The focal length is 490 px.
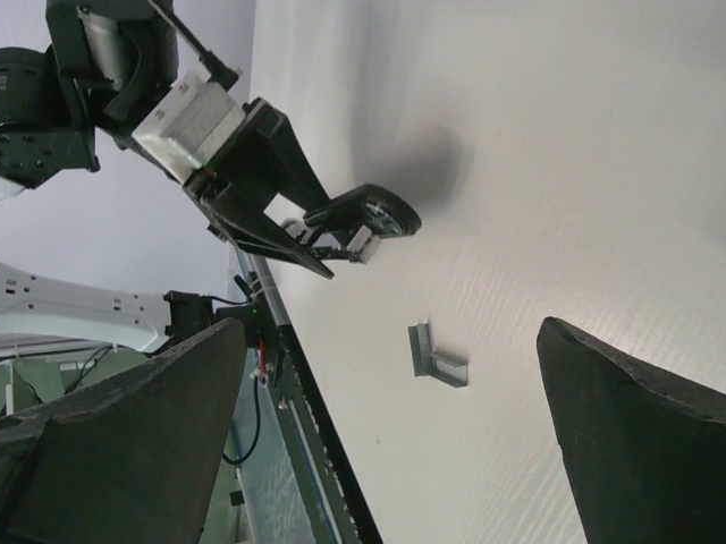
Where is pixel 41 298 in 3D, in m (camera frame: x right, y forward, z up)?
(-0.335, 0.531, -0.028)

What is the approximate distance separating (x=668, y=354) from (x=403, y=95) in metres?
0.24

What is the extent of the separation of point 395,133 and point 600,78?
175mm

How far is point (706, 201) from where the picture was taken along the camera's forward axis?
15.0cm

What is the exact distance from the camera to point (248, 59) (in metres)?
0.81

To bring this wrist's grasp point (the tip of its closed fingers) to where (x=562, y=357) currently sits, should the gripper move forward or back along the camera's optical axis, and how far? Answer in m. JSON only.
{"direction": "back", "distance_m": 0.024}

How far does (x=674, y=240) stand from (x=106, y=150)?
85.6cm

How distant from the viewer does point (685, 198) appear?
0.512 feet

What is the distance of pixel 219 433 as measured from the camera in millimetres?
128

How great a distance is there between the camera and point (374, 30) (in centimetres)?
36.5

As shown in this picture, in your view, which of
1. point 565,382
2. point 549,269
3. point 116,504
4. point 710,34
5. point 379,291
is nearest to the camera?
point 116,504

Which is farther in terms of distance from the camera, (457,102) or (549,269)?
(457,102)

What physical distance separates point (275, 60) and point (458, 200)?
44.8 centimetres

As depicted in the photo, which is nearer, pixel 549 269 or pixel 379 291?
pixel 549 269

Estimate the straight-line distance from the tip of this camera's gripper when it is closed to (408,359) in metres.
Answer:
0.20

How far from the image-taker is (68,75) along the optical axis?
31.8cm

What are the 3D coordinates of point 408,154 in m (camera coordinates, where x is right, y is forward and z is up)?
(0.032, 0.327, 0.079)

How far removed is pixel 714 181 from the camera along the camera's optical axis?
0.483 ft

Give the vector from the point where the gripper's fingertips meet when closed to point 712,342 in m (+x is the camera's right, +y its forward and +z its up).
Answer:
(0.105, 0.001, -0.006)

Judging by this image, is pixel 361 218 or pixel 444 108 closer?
pixel 444 108

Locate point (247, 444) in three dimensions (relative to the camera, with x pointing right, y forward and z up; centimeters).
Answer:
(-20.5, 88.8, -31.0)

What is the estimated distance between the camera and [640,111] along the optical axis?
0.557 feet

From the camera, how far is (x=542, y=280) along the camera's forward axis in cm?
21.9

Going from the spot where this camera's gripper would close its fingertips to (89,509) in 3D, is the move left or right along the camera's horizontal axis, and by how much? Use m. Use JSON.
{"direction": "left", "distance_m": 0.050}

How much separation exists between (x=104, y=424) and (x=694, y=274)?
0.17 m

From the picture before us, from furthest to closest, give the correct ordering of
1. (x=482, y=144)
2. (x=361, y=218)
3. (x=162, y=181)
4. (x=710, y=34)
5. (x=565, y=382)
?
(x=162, y=181), (x=361, y=218), (x=482, y=144), (x=710, y=34), (x=565, y=382)

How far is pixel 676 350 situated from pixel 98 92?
0.37m
